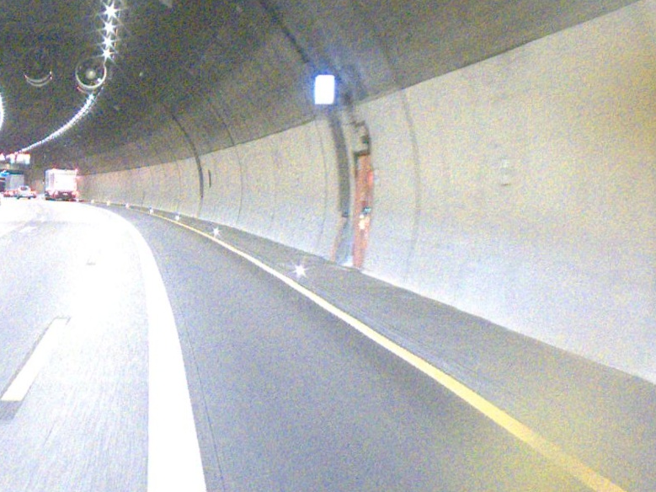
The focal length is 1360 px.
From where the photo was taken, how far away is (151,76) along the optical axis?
59.8m

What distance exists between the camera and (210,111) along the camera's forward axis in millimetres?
52392

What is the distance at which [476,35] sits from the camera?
16339 millimetres

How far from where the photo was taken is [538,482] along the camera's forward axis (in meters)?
7.61

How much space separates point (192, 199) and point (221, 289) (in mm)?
51690

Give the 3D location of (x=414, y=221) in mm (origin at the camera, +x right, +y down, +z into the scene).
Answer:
(1379, -376, 22090)

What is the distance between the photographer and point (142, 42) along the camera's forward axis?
166ft

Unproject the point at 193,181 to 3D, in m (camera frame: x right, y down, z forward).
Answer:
(-7.32, -3.34, 73.49)

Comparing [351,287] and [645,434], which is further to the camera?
[351,287]

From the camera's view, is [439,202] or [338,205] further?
[338,205]

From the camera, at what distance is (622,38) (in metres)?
12.1

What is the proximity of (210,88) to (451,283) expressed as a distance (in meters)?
30.0

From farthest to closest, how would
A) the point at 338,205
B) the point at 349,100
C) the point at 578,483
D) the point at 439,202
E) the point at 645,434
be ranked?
1. the point at 338,205
2. the point at 349,100
3. the point at 439,202
4. the point at 645,434
5. the point at 578,483

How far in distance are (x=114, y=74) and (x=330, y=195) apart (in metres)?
35.4

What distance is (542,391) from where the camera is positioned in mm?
10654

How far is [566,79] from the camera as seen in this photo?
13781 mm

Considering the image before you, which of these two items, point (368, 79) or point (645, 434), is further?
point (368, 79)

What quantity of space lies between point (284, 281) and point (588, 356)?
1141 cm

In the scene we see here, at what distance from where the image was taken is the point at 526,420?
9.60m

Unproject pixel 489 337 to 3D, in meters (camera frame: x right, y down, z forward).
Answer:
(1.72, 0.93, 14.87)

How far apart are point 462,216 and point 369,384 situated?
778cm

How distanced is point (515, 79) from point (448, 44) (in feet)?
7.54

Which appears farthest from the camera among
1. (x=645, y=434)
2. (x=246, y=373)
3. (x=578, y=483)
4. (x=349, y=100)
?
(x=349, y=100)
